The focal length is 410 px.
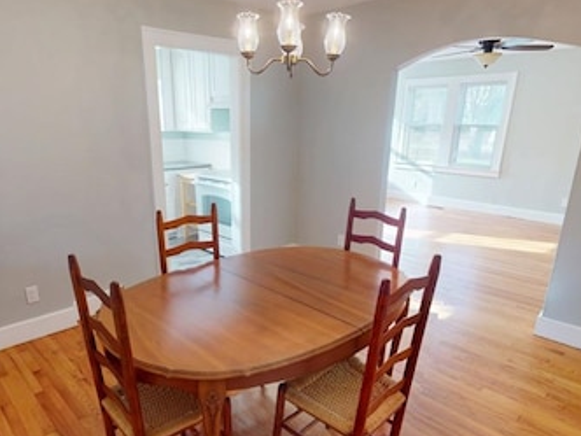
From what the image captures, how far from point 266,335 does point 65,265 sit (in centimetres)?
200

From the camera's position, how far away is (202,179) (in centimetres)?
446

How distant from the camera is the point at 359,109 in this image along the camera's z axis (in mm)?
3748

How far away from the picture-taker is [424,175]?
26.0ft

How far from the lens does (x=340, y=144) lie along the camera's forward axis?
155 inches

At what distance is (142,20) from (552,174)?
6.09 m

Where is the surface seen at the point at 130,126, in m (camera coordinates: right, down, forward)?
(-1.17, -0.64, 2.91)

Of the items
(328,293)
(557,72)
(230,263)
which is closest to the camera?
(328,293)

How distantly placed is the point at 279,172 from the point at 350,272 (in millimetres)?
2253

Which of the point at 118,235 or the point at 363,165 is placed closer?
the point at 118,235

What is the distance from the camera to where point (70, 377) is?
2.26 metres

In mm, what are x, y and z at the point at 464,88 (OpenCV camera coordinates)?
(2808, -2087, 7320)

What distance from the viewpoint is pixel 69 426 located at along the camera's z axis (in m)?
1.88

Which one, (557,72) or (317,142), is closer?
(317,142)

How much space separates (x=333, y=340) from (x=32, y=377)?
196cm

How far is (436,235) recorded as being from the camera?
225 inches

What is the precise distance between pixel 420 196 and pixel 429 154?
0.78 m

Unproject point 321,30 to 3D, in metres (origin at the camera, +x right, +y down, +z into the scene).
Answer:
(0.24, -1.64, 3.84)

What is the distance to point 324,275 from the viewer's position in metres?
2.01

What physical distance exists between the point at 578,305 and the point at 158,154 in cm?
311

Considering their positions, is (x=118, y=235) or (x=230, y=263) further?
(x=118, y=235)

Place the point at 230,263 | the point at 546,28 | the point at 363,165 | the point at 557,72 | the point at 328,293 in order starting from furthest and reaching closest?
1. the point at 557,72
2. the point at 363,165
3. the point at 546,28
4. the point at 230,263
5. the point at 328,293

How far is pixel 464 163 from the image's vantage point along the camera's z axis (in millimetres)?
7493
